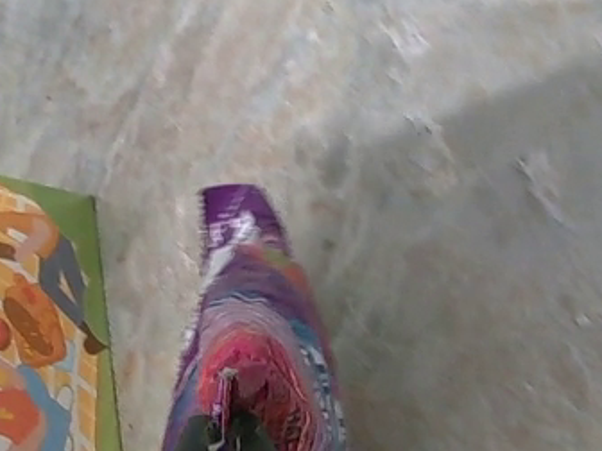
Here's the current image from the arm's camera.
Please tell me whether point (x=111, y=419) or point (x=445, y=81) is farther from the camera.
point (x=111, y=419)
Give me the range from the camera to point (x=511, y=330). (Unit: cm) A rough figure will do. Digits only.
20
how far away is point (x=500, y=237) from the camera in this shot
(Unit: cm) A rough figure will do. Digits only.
21
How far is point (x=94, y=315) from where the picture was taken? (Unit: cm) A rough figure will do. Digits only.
35
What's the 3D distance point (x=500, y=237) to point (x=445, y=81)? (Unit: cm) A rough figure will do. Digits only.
6
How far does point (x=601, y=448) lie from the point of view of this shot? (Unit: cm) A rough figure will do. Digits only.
18
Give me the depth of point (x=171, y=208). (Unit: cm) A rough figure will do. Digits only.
33
